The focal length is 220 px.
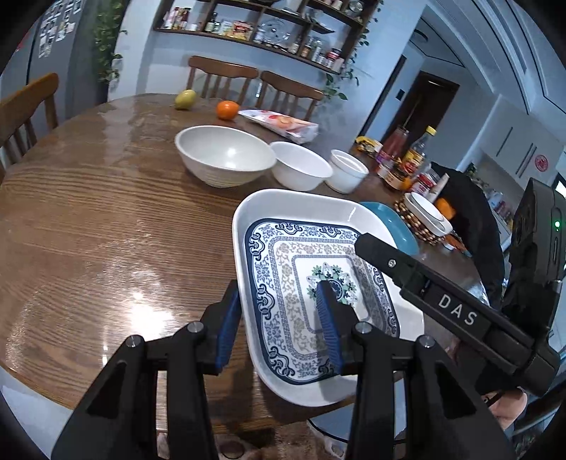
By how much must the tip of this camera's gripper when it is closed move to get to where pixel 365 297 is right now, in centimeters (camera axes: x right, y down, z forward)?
(6.2, 1.5, 2.0)

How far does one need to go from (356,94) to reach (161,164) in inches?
63.23

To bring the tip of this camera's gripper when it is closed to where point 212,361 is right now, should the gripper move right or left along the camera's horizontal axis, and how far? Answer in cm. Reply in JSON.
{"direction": "left", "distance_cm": 2.5}

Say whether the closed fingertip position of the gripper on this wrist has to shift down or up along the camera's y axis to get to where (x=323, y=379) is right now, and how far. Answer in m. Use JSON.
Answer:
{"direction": "down", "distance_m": 0.053}

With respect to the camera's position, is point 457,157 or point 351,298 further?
point 457,157

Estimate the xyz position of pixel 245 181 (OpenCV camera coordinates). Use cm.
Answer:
(-4.8, -6.2, 26.4)

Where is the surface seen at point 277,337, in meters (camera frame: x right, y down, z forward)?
(-0.004, 0.061, 0.115)

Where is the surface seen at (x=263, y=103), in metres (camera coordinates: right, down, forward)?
(-0.135, -0.847, 1.257)

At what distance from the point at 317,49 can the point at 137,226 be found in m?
1.428

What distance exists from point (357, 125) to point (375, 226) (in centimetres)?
171.6

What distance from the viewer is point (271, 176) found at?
36.0 cm

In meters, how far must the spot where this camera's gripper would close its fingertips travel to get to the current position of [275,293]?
0.006

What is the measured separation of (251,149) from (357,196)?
24.6 centimetres

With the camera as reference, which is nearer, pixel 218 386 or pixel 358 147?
pixel 218 386

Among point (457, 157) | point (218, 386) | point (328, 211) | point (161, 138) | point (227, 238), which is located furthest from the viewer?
point (457, 157)

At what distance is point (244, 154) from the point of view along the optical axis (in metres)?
0.320

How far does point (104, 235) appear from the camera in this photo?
165 mm

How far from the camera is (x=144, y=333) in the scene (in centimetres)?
12.7

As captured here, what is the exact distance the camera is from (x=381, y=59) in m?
1.132

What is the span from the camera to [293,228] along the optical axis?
0.544 feet

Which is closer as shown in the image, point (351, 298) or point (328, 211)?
point (351, 298)

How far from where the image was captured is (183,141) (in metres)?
0.253

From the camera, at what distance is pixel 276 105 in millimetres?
1217

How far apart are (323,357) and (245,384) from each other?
67 millimetres

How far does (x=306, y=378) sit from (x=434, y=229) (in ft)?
1.449

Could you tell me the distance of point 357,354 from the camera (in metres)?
0.068

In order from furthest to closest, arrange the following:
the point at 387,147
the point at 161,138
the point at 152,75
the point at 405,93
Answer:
1. the point at 405,93
2. the point at 152,75
3. the point at 387,147
4. the point at 161,138
